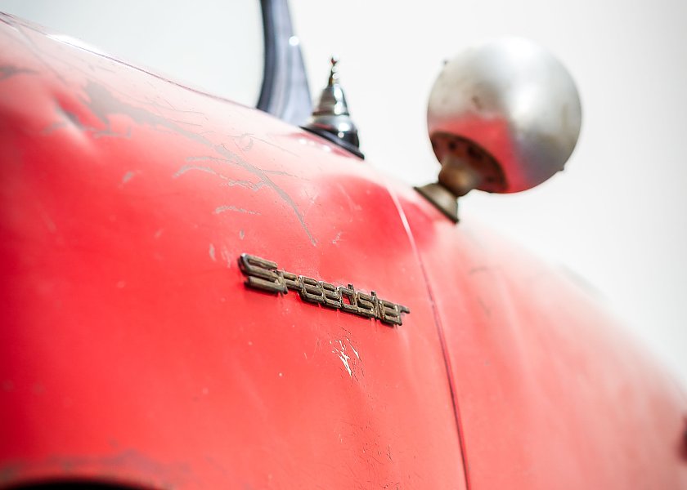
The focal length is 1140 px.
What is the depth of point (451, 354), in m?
0.85
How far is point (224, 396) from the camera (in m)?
0.61
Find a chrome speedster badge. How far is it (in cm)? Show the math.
Location: (319, 291)
Opposite edges: (239, 265), (409, 312)
Span in the image = sqrt((409 - 239)^2 + (312 - 265)^2) = 176 px
True span ≈ 11.0 cm
Distance = focal length * true span / span in the image = 1140 * 11.0 / 176 = 71.2 cm
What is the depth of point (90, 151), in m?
0.62
